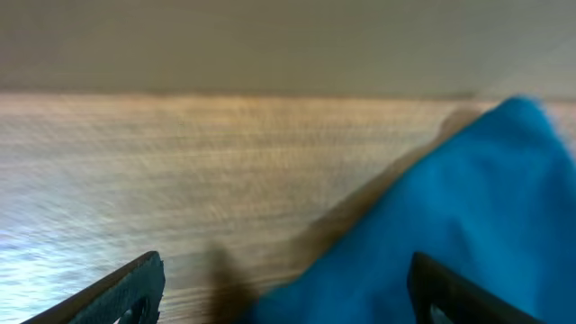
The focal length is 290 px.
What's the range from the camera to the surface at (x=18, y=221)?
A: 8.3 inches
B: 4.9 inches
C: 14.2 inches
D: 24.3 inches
B: 4.9 inches
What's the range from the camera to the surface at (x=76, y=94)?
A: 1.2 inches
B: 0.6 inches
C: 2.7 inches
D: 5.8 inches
D: 5.8 inches
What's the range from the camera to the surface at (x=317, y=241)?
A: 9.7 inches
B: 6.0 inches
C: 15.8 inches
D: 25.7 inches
B: 6.0 inches
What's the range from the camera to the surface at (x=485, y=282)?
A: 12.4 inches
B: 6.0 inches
B: 6.0 inches
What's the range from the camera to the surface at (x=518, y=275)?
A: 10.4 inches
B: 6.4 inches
B: 6.4 inches
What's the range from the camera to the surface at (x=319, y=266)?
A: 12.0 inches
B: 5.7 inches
B: 5.7 inches
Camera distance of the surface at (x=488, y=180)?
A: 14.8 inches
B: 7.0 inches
B: 7.0 inches
